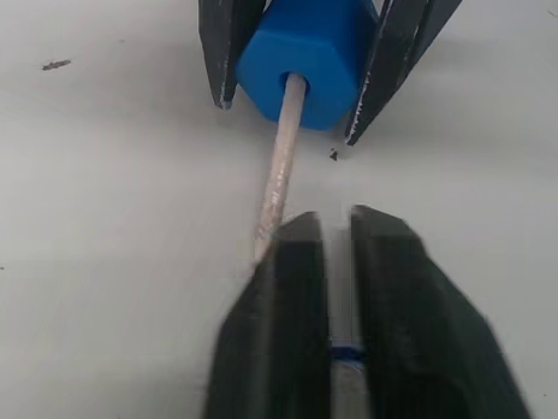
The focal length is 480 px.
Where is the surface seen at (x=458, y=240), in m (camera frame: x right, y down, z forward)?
(0.041, 0.007, 0.107)

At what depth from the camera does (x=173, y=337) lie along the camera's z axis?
95 mm

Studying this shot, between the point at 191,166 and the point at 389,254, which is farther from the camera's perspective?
the point at 191,166

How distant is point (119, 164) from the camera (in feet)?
0.376

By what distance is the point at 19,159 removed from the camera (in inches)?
4.55

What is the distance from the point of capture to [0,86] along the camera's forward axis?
12.7cm

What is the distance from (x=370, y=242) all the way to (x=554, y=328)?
0.051 meters

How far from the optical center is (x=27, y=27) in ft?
0.458

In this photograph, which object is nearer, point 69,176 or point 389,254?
point 389,254

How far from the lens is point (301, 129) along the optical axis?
0.399 feet

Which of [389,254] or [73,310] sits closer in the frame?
[389,254]

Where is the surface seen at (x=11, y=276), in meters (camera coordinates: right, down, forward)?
(-0.056, 0.014, 0.101)

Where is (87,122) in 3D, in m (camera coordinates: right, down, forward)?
(-0.049, -0.023, 0.121)

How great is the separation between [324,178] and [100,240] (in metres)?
0.053

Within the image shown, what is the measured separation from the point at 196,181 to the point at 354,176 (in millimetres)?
38

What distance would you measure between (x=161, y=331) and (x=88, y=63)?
81 mm

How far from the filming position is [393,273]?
0.235ft

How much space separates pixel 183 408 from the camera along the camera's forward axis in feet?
0.295

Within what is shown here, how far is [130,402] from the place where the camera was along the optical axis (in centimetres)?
9.0

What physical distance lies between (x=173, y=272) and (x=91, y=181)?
0.104 ft

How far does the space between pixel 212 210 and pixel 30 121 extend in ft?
0.182
